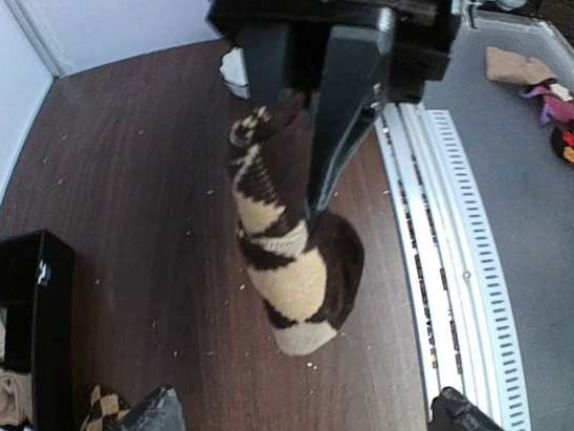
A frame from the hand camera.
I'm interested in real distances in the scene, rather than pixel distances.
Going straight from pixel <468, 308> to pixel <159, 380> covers 38.4 centimeters.
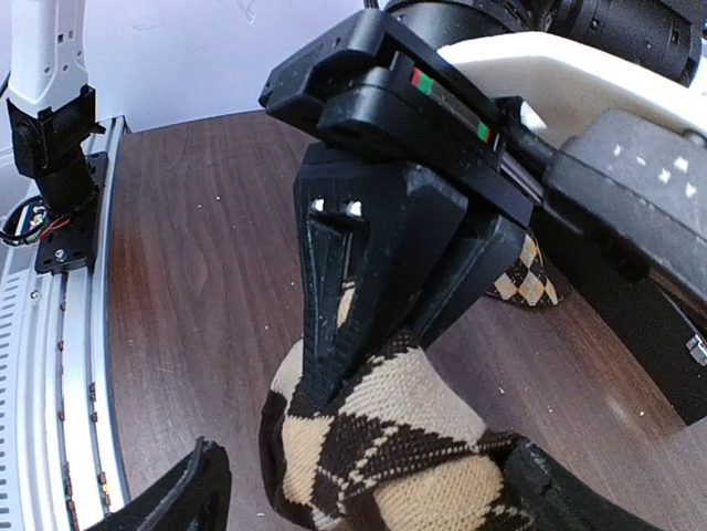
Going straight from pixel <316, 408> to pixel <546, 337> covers 27.8 centimeters.
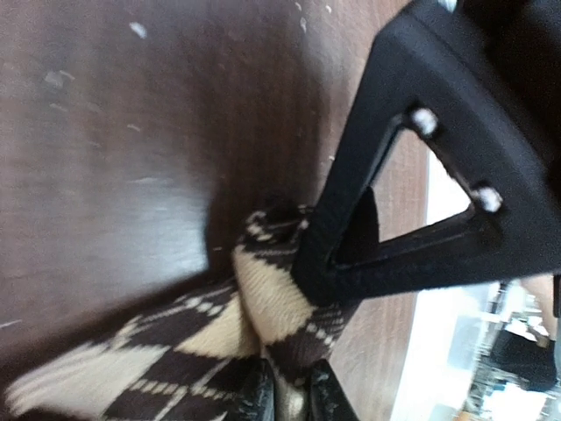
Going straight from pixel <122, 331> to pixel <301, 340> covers 5.1 centimeters.
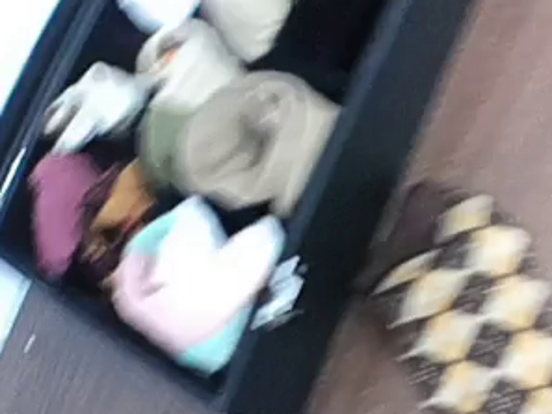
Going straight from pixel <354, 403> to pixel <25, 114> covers 29.9 centimeters.
